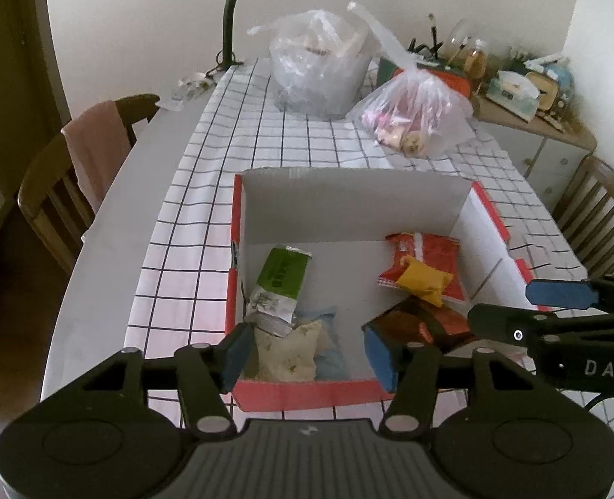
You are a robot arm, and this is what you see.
Operator: i need the depth for the point at (279,271)
Reply in plain English.
Robot: Depth: 13.1 inches.
Operator: The point at (245,19) is how far from the point at (246,196)? Reply in plain English.
Robot: My estimate is 29.2 inches.
Operator: Along the viewing direction, how far away is the point at (561,256)? Reply in plain English.
Robot: That's 16.7 inches.
